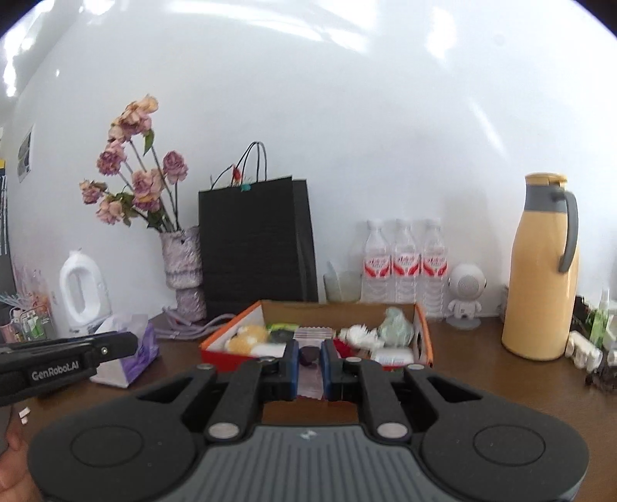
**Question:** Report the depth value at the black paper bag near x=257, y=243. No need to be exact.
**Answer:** 0.60 meters

